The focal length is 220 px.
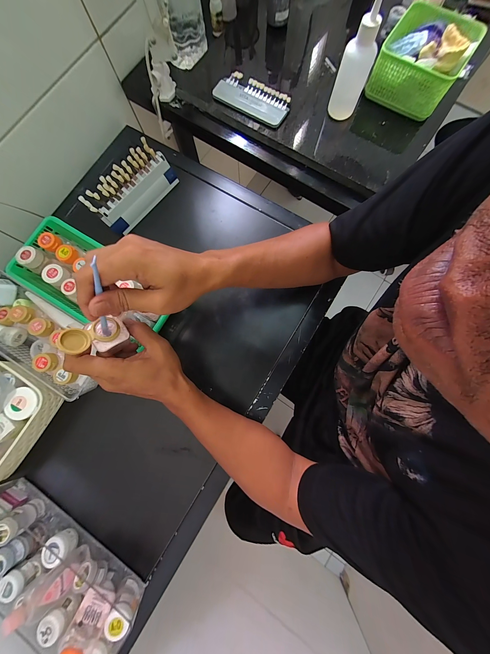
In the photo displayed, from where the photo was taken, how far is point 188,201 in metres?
0.488

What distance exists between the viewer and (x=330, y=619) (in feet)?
2.439

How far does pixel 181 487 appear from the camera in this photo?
50.9 cm

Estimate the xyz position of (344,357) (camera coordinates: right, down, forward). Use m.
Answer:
(0.170, 0.051, 0.381)

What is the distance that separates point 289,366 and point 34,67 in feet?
3.716

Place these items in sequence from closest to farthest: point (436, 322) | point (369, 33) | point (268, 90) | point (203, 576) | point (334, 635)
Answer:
point (436, 322) < point (369, 33) < point (268, 90) < point (203, 576) < point (334, 635)

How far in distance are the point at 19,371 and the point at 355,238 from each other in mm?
567

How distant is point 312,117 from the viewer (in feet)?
1.368

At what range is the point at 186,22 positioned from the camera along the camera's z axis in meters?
0.421

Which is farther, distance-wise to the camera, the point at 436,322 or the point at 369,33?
the point at 369,33

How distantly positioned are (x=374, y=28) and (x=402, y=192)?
0.960 ft

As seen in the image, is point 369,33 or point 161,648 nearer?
point 369,33

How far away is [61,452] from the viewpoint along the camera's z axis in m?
0.449

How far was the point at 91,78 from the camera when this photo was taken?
1.472 ft

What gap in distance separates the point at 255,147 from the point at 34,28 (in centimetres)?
70.8

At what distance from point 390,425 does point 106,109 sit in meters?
0.836

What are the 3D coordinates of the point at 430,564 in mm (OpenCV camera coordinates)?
(152, 195, 189)

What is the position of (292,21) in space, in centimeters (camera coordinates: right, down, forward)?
(13.3, -84.9, 59.4)

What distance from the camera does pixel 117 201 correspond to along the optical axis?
423mm

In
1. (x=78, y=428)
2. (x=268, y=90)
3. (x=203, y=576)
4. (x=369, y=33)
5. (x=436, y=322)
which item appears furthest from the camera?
(x=203, y=576)

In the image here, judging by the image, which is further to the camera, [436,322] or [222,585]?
[222,585]

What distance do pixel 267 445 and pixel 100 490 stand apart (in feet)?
1.183

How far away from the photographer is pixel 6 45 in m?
0.592
